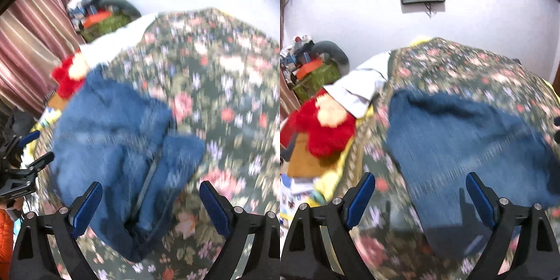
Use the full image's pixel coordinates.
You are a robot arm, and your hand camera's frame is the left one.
Q1. Compare the depth of the surface at (63,58) and the surface at (162,239); which is closer to the camera?
A1. surface at (162,239)

Q2. Compare the depth of the surface at (225,142) and the surface at (221,75); which is closer to the camera?
A2. surface at (225,142)

Q3. Compare the depth of the surface at (48,146) and the floral bed cover near (246,103); which is closer to the camera?
A3. floral bed cover near (246,103)

Q4. Estimate, in the real 3D scene, the distance from the surface at (248,73) to the floral bed cover near (246,103). (Unit: inches) Number only.
A4. 2.5

